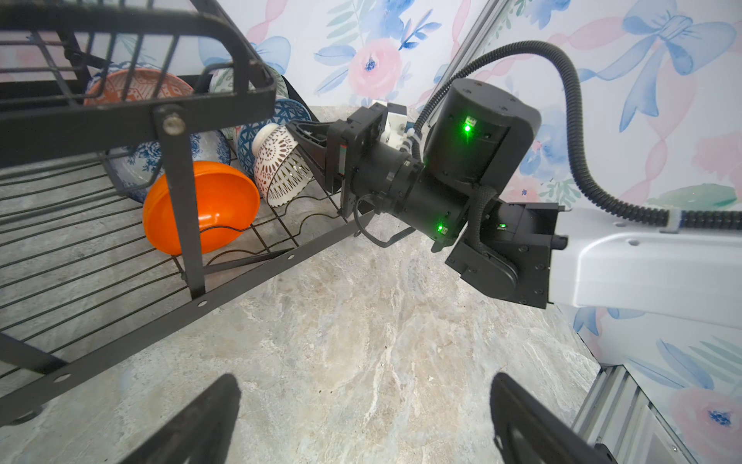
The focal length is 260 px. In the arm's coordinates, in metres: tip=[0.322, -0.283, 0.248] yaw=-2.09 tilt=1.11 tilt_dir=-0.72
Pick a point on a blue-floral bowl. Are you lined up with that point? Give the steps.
Blue-floral bowl: pixel (290, 110)
Spot straight below the gripper: (277, 418)
Offset right in the image ≈ -0.056 m (measured in the arm's xy plane; from this camera angle, the point appears right of the landing spot)
Offset up in the image ≈ 0.324 m
Image right, in the arm's axes = (cos(yaw), sin(yaw)) = (cos(-2.09), sin(-2.09)) = (-0.496, -0.868)
Image up, in the arm's axes = (-sin(yaw), cos(yaw)) = (0.868, -0.496)
Move = offset right × image right + offset up × image up = -0.056 × (-0.496, -0.868) + 0.324 × (0.868, -0.496) = (0.309, -0.112) m
New position = tip + move = (0.322, -0.283) + (0.309, -0.112) = (0.631, -0.395) m
Length of the move = √(0.309² + (-0.112)²) = 0.329 m
Lined up (within 0.02 m)? 0.329 ≥ 0.02, so no
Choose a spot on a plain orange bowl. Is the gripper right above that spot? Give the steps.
Plain orange bowl: pixel (228, 197)
Spot straight below the gripper: (277, 418)
Offset right in the image ≈ -0.101 m
Offset up in the image ≈ 0.200 m
Image right, in the arm's axes = (cos(yaw), sin(yaw)) = (cos(-2.09), sin(-2.09)) = (-0.496, -0.868)
Image up, in the arm's axes = (-sin(yaw), cos(yaw)) = (0.868, -0.496)
Move = offset right × image right + offset up × image up = -0.101 × (-0.496, -0.868) + 0.200 × (0.868, -0.496) = (0.224, -0.012) m
New position = tip + move = (0.322, -0.283) + (0.224, -0.012) = (0.546, -0.295) m
Length of the move = √(0.224² + (-0.012)²) = 0.224 m
Lined up (within 0.02 m)? 0.224 ≥ 0.02, so no
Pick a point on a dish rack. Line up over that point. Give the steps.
Dish rack: pixel (96, 295)
Spot straight below the gripper: (277, 418)
Offset right in the image ≈ -0.195 m
Offset up in the image ≈ 0.096 m
Image right, in the arm's axes = (cos(yaw), sin(yaw)) = (cos(-2.09), sin(-2.09)) = (-0.496, -0.868)
Image up, in the arm's axes = (-sin(yaw), cos(yaw)) = (0.868, -0.496)
Move = offset right × image right + offset up × image up = -0.195 × (-0.496, -0.868) + 0.096 × (0.868, -0.496) = (0.180, 0.122) m
New position = tip + move = (0.322, -0.283) + (0.180, 0.122) = (0.502, -0.161) m
Length of the move = √(0.180² + 0.122²) = 0.217 m
Lined up already (within 0.02 m)? 0.217 ≥ 0.02, so no
